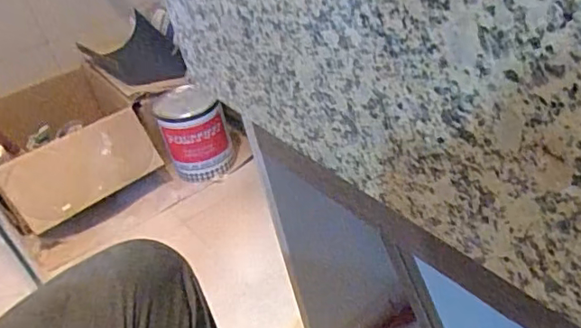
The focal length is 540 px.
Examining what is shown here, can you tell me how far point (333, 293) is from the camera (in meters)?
0.770

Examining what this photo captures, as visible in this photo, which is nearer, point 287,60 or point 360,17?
point 360,17

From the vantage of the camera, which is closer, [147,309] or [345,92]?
[345,92]

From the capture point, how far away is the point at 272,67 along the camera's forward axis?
35.6 cm

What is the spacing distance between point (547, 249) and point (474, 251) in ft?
0.163

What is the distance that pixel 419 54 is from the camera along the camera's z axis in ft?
0.766

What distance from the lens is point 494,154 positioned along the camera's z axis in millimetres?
225

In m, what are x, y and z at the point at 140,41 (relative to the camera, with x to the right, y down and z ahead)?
(-0.445, -0.376, 1.749)

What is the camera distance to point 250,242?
1349mm

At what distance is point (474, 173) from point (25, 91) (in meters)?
1.815

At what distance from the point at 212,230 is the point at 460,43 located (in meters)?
1.248

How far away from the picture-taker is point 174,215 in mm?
1484

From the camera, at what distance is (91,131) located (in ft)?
4.896

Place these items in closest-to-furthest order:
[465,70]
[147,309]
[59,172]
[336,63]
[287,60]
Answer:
1. [465,70]
2. [336,63]
3. [287,60]
4. [147,309]
5. [59,172]

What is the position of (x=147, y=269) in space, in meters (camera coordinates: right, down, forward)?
(-0.146, 0.111, 0.602)

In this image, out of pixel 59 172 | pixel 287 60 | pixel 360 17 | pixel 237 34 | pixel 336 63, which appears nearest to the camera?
pixel 360 17

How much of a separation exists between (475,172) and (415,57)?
0.060m

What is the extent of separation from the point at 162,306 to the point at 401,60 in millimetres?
430

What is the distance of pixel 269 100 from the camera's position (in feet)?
1.274

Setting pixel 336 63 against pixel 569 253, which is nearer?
pixel 569 253

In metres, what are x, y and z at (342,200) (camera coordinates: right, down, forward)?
(0.064, 0.043, 0.646)

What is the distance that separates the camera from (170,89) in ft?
5.095

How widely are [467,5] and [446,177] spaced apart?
0.306 ft
